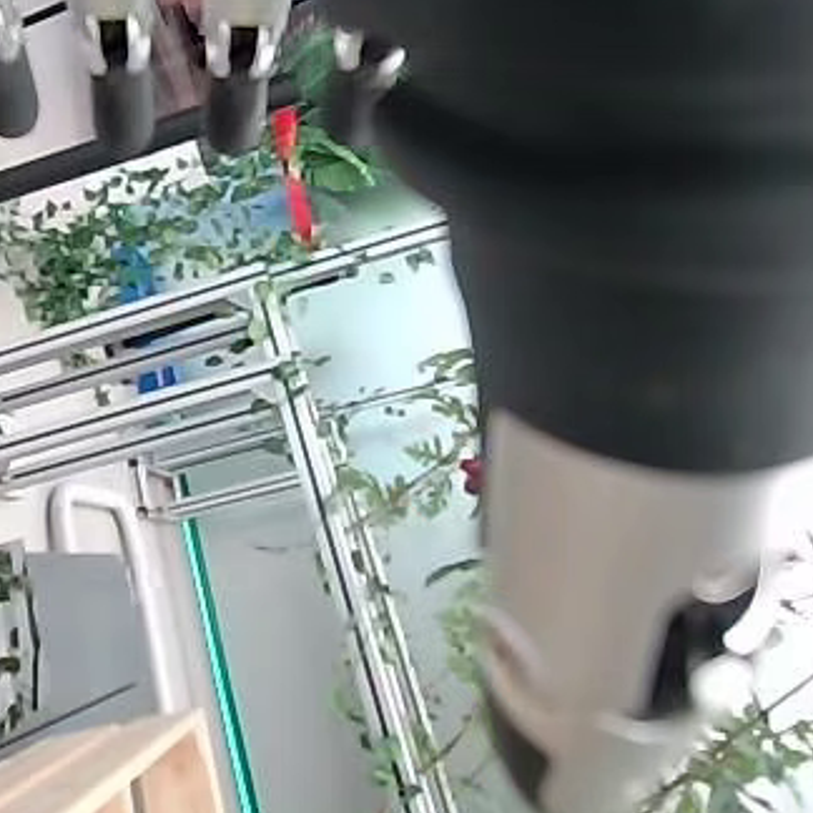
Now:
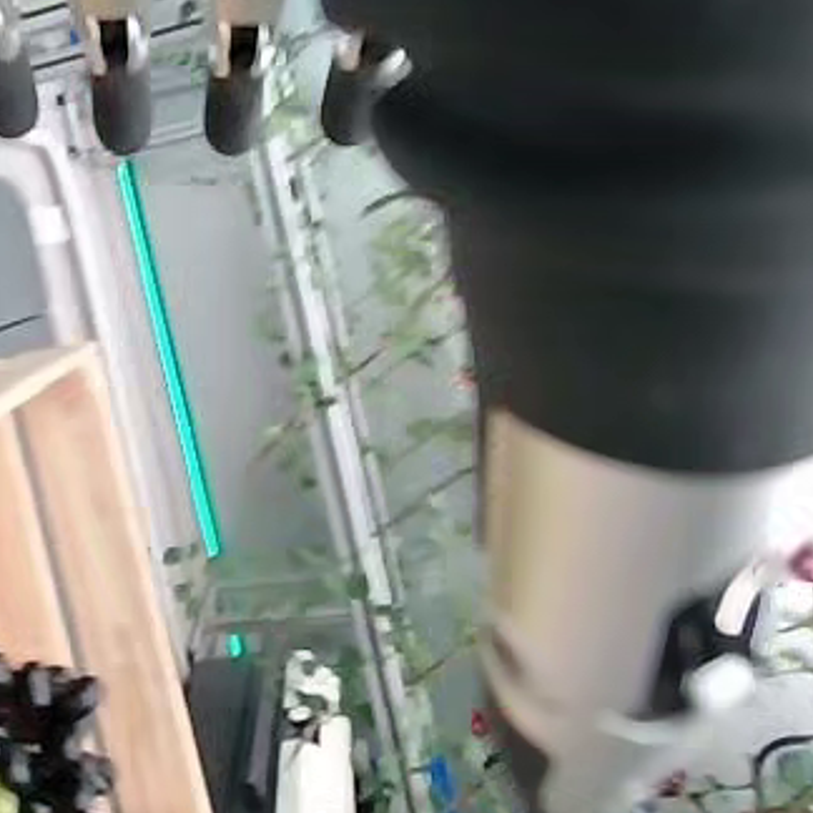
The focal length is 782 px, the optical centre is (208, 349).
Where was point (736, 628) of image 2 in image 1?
on the gripper
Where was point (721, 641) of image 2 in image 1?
on the gripper
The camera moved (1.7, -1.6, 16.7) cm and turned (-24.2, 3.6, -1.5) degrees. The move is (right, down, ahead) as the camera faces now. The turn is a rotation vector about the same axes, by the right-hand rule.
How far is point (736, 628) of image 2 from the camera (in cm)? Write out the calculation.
In image 1: it moves with the camera, so can't triangulate
Depth ≈ 8.2 cm
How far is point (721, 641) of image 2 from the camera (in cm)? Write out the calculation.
In image 1: it moves with the camera, so can't triangulate
Depth ≈ 8.2 cm
